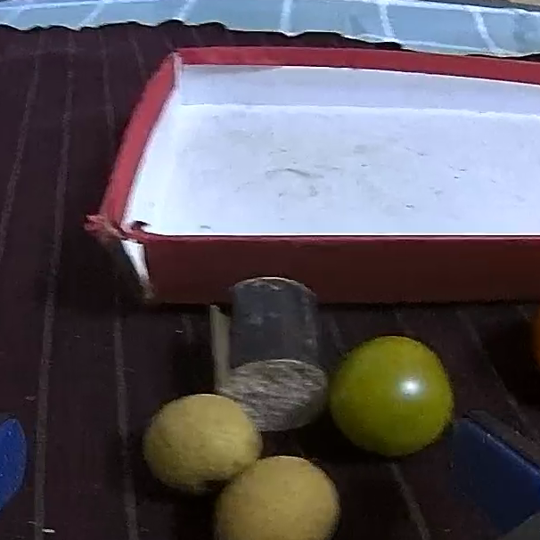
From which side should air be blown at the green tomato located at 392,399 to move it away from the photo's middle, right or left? left
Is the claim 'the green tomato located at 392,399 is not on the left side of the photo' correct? yes
